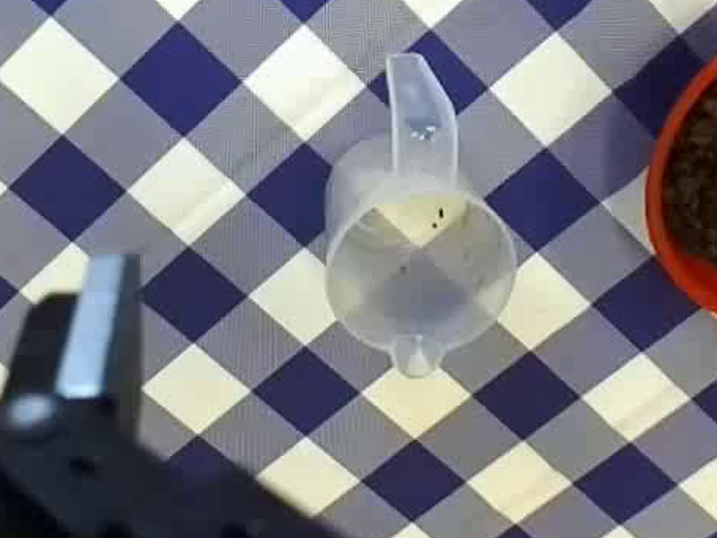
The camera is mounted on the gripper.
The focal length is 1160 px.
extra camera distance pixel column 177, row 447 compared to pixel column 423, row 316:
8.9 cm
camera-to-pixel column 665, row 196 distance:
57.5 cm
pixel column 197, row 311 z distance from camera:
61.0 cm
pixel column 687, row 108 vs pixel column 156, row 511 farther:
Pixel column 687, row 108
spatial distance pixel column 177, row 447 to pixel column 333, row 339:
11.1 cm
